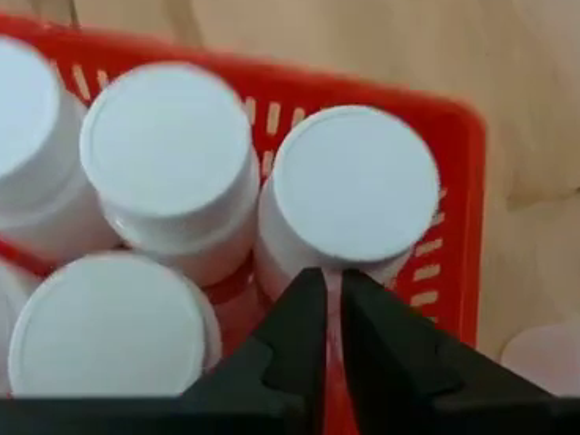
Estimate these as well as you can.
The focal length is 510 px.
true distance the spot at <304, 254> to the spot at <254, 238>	2.7 cm
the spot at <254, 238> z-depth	13.0 cm
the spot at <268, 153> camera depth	15.3 cm
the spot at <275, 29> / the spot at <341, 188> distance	11.9 cm
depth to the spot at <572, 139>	19.8 cm
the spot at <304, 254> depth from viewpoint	10.6 cm
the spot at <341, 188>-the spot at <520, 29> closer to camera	the spot at <341, 188>
